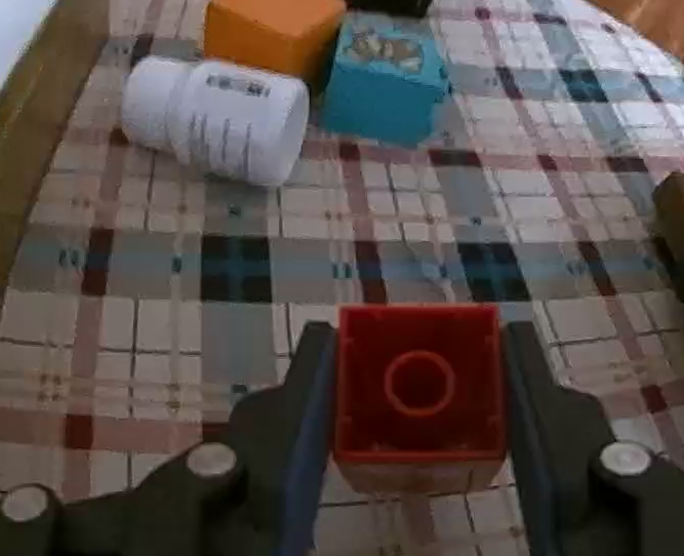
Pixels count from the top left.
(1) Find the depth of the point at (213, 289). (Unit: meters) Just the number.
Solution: 0.179
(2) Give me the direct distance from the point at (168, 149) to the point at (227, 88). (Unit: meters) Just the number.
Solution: 0.030
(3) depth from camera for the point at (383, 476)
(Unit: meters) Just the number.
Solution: 0.121
